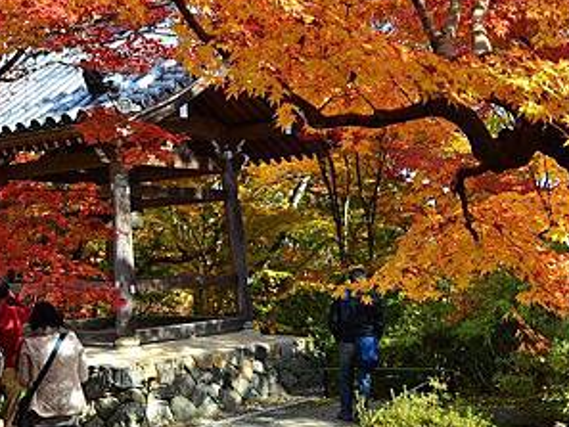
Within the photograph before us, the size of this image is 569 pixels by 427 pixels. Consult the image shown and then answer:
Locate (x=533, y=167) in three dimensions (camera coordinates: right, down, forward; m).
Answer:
(2.22, -0.41, 7.99)

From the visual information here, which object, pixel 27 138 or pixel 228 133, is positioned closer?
pixel 27 138

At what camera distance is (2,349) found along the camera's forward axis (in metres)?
8.17

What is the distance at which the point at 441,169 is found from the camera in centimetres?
1191

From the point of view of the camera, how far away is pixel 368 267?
14268mm

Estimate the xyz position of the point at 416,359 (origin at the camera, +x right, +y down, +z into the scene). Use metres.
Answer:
(2.15, 2.40, 14.28)

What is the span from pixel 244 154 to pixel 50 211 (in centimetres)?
373

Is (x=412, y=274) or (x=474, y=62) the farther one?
(x=412, y=274)

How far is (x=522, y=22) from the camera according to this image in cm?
954

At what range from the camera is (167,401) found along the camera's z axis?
35.3ft

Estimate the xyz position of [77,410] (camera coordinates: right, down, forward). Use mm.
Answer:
(-1513, 1448, 6076)

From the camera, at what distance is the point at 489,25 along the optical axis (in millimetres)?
9144

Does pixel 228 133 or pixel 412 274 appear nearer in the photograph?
pixel 412 274

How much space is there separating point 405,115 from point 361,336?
5545 mm

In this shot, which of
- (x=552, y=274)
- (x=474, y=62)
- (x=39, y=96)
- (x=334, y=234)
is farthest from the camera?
(x=334, y=234)

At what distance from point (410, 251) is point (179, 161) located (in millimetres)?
5128

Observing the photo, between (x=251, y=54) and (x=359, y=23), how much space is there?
81 centimetres

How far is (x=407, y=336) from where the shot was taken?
46.9ft

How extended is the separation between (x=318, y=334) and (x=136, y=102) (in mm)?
6720

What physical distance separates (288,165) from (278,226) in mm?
1424

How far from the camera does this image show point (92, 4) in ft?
25.7

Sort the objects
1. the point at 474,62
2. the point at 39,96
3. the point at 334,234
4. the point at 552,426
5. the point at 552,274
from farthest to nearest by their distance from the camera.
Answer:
the point at 334,234
the point at 39,96
the point at 552,426
the point at 552,274
the point at 474,62

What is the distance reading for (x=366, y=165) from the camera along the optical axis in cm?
1494
